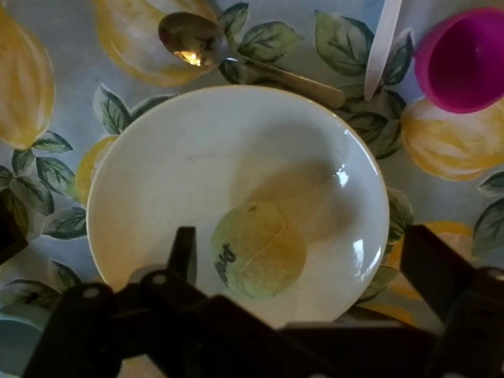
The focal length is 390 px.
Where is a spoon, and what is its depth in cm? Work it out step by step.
Position in the image: (192, 38)
Edges: (159, 23), (339, 107)
Size in the image = √((339 - 159)² + (107 - 23)²) = 199 px
Actual size ≈ 12.9 cm
Distance = focal length × actual size / size in the image = 390 × 12.9 / 199 = 25.3 cm
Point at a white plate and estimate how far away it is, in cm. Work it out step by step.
Position in the image: (234, 145)
Edges: (99, 168), (387, 233)
Size in the image = √((387 - 99)² + (233 - 168)²) = 295 px
Actual size ≈ 20.4 cm
Distance = focal length × actual size / size in the image = 390 × 20.4 / 295 = 27.0 cm
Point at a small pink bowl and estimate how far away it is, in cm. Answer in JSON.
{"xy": [472, 50], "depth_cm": 24.1}
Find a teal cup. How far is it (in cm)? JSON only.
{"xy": [10, 327], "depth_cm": 31.4}
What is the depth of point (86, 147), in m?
0.28
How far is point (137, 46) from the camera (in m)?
0.25
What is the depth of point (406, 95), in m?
0.26
